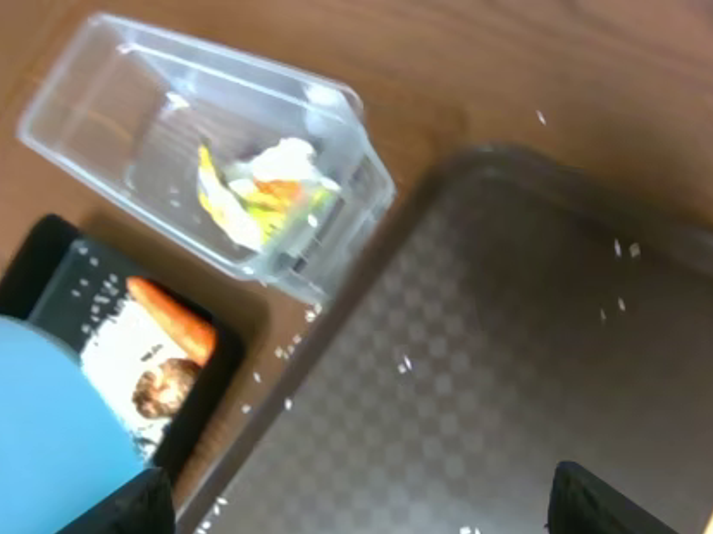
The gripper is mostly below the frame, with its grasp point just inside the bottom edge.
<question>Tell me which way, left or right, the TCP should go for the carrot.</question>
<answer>left</answer>
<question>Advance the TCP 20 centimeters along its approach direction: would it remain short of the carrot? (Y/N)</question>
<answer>Y.</answer>
